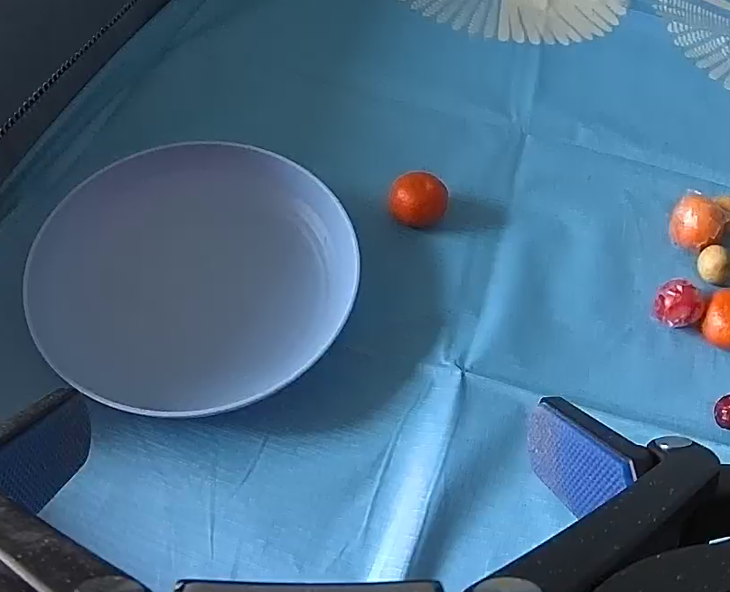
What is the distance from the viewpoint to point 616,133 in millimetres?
493

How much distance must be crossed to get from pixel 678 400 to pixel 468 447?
133mm

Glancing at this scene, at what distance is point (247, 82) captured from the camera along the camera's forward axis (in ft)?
1.669

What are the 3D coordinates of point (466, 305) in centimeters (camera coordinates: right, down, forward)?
(6.1, 0.6, 40.2)

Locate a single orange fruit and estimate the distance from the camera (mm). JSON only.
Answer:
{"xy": [418, 198], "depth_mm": 423}

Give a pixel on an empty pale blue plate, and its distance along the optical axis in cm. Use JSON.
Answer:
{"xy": [189, 282], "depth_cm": 39.3}

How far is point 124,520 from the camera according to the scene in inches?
12.51

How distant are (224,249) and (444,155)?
0.173m

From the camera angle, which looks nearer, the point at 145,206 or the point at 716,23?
the point at 145,206

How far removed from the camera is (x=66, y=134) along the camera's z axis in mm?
466

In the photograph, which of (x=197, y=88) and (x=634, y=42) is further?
(x=634, y=42)

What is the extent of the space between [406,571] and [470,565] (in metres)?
0.032

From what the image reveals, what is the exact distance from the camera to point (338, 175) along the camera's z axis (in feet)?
1.508

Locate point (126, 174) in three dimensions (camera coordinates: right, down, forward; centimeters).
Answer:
(-15.5, -7.8, 41.7)

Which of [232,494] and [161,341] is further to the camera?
[161,341]

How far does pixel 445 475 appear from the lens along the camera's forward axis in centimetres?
33.9

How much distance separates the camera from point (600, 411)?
0.364 metres

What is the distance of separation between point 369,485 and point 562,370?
129 mm

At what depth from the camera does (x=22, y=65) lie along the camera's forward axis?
0.415m
